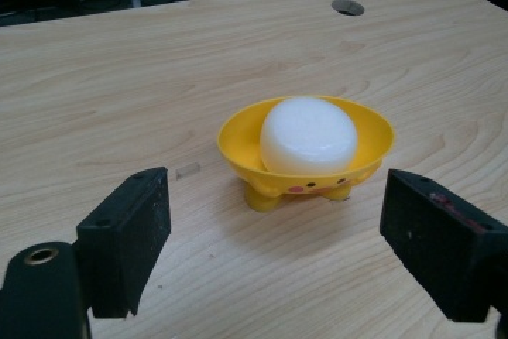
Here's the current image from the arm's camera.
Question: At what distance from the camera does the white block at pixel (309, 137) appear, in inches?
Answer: 7.8

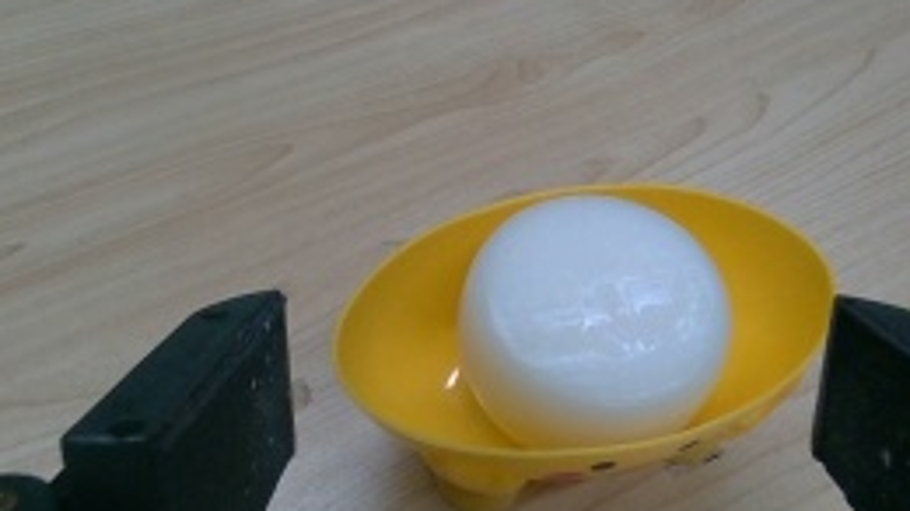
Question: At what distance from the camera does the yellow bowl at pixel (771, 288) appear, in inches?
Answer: 8.1

